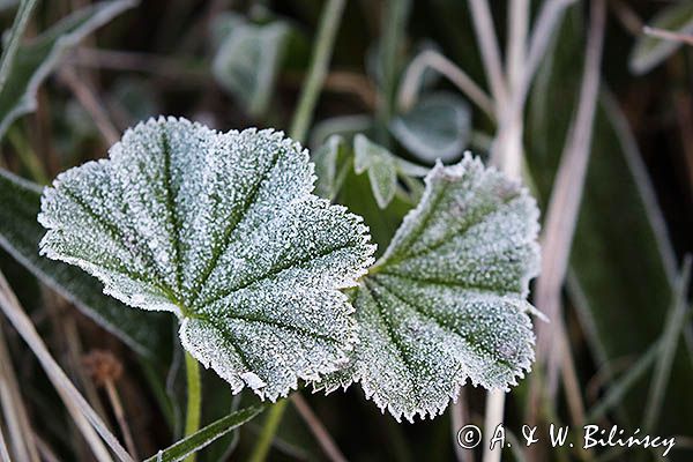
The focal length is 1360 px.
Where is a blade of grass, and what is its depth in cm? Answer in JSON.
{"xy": [668, 350], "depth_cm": 24.3}
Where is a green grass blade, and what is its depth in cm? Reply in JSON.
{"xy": [624, 384], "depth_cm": 24.0}
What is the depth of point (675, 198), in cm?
29.5
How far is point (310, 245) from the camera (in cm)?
18.7
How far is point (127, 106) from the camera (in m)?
0.302
